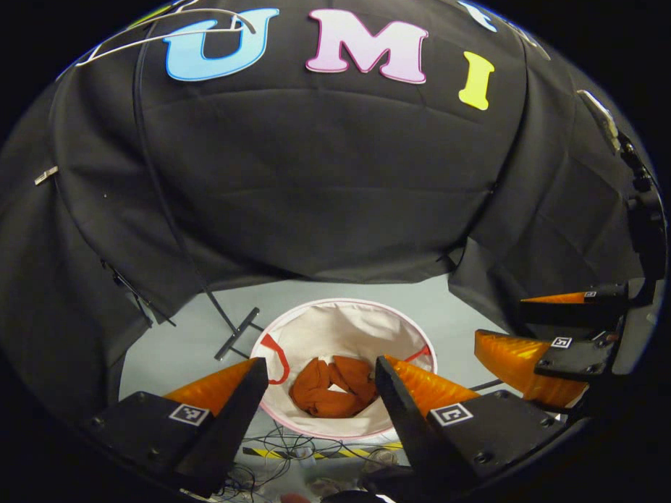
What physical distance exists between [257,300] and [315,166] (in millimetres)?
731

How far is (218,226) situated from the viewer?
0.722 meters

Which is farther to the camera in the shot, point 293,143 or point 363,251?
point 363,251

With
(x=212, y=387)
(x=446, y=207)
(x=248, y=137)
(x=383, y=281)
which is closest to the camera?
(x=212, y=387)

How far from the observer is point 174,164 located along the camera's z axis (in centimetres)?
50.6

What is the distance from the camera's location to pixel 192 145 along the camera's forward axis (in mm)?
487

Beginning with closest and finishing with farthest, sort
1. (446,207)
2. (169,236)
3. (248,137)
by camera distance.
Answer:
1. (248,137)
2. (169,236)
3. (446,207)

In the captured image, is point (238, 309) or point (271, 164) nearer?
point (271, 164)

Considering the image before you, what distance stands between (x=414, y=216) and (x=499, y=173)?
0.455 meters

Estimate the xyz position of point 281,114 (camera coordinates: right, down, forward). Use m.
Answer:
(-0.131, -0.401, 0.488)

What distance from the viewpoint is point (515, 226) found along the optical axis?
2.577ft

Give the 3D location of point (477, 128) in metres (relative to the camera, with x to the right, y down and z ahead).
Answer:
(0.491, -0.475, 0.573)

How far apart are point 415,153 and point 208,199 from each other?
26.19 inches

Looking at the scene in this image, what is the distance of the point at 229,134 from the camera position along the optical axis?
19.79 inches

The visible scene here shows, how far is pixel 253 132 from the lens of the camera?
515 mm

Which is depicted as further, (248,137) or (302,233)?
(302,233)

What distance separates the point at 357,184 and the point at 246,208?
36.3cm

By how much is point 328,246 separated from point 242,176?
17.24 inches

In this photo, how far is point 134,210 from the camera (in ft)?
1.805

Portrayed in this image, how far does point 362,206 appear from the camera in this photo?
766mm

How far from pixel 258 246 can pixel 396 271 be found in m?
0.645

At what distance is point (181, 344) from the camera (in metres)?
0.810

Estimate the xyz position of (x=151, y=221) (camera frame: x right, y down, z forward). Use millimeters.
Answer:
(-627, -120, 606)
